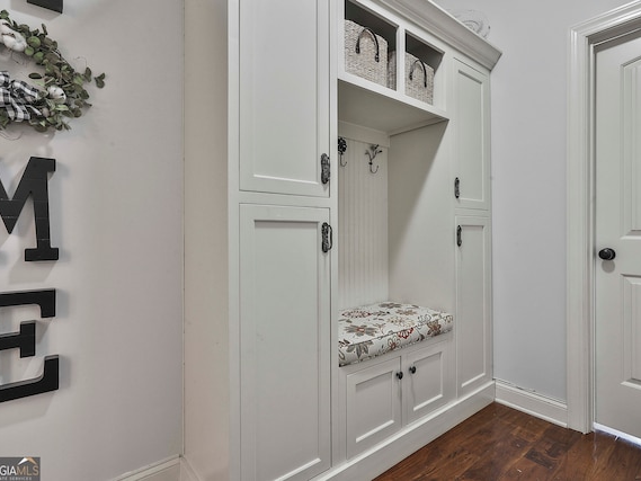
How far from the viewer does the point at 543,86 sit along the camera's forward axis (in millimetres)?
1948

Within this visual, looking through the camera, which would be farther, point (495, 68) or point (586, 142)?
point (495, 68)

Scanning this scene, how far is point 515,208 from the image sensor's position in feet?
6.79

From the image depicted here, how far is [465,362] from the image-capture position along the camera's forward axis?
1.98 m

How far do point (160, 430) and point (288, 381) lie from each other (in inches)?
26.6

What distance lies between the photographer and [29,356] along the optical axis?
4.03ft

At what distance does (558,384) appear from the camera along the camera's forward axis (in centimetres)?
191

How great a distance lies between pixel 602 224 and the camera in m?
1.82

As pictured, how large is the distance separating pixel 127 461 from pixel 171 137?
1330 millimetres

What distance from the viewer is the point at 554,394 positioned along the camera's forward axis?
6.29 ft

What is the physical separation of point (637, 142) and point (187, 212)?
2152mm

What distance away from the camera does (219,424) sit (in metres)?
1.22

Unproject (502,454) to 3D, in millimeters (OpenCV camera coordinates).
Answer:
(858, 1005, 1636)

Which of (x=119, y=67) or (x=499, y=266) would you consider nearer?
(x=119, y=67)

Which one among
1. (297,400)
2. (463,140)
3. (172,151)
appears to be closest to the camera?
(297,400)

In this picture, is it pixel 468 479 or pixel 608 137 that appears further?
pixel 608 137

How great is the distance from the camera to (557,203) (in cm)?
191

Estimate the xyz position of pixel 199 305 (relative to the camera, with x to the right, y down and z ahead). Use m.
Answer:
(-0.47, 0.25, 1.38)

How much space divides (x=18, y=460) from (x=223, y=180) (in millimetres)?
1182

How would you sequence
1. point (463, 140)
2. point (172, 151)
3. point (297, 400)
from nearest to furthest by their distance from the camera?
1. point (297, 400)
2. point (172, 151)
3. point (463, 140)

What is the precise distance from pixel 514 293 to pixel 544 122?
0.99m

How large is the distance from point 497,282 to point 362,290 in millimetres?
850

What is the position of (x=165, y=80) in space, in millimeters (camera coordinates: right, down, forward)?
(-658, -678, 1514)
